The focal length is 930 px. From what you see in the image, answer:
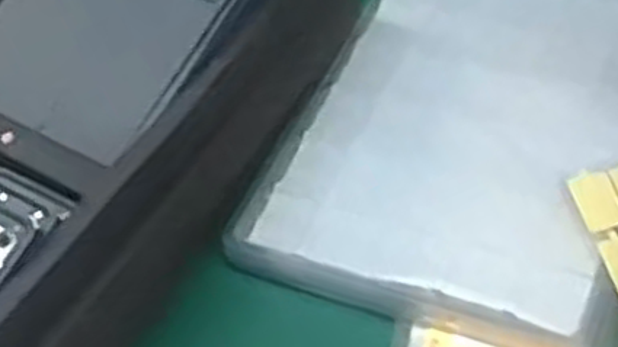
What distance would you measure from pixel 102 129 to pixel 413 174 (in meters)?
0.181

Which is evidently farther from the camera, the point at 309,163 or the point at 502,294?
the point at 309,163

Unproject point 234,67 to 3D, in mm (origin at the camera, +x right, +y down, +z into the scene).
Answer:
(-42, -61, 548)

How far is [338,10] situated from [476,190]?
153 millimetres

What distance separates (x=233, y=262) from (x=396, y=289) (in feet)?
0.342

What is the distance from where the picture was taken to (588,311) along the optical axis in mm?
489

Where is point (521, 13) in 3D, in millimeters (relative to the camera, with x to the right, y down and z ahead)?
(146, -111, 635)

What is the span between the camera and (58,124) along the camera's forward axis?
530 mm

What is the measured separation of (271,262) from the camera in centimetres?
55.6

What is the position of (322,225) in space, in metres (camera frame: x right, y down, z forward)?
(0.008, 0.031, 0.558)

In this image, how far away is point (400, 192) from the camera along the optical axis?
0.563m

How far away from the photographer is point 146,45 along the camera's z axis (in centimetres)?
54.1

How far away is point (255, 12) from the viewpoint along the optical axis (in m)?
0.550

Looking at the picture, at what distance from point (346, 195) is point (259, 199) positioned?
54 mm

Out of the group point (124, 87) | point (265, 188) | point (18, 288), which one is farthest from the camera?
point (265, 188)

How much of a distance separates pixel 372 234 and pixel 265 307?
78mm

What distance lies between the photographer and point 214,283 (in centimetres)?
56.8

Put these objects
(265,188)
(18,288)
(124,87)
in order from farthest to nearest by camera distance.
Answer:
1. (265,188)
2. (124,87)
3. (18,288)

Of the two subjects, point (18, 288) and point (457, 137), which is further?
point (457, 137)

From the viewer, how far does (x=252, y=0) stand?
0.547 meters

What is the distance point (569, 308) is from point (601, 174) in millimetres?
83

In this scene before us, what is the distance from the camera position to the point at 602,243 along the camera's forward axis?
1.655 ft
